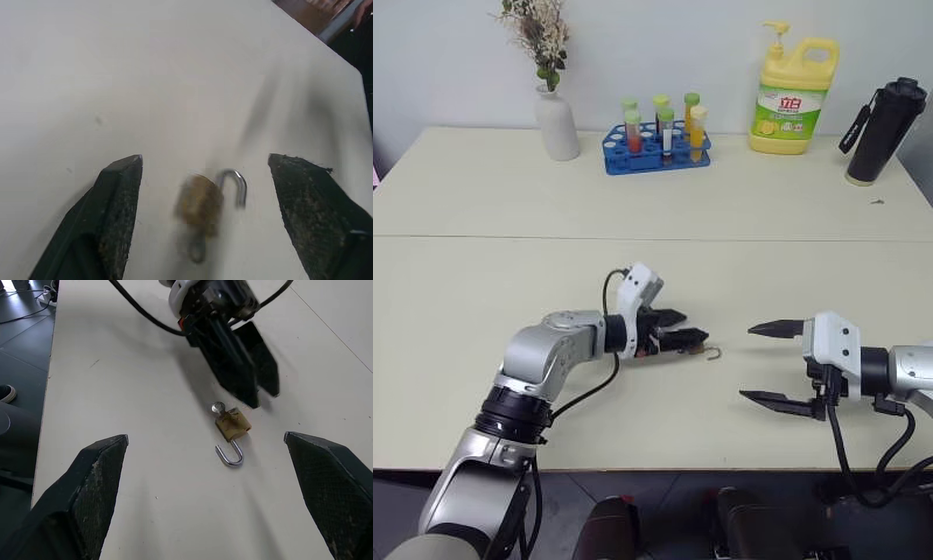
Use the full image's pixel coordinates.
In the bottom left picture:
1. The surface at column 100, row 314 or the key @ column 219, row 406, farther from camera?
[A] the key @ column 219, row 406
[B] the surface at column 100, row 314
B
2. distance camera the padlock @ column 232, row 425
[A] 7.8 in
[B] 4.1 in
A
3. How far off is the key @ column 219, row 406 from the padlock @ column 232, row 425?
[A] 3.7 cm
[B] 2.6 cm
B
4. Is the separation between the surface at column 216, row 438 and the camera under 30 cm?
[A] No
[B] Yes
B
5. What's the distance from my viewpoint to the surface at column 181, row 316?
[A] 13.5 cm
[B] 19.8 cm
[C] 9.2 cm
B
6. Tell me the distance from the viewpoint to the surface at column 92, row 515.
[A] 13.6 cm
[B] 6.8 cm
B
